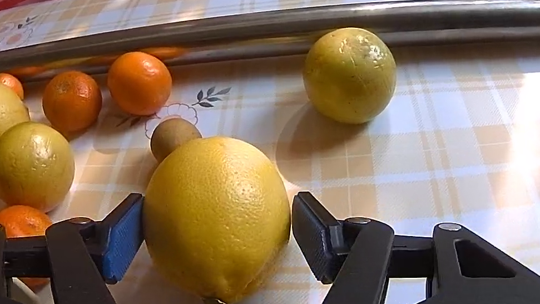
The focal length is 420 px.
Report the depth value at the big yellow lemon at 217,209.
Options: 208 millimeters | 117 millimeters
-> 117 millimeters
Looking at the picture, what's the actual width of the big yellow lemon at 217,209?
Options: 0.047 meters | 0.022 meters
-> 0.047 meters
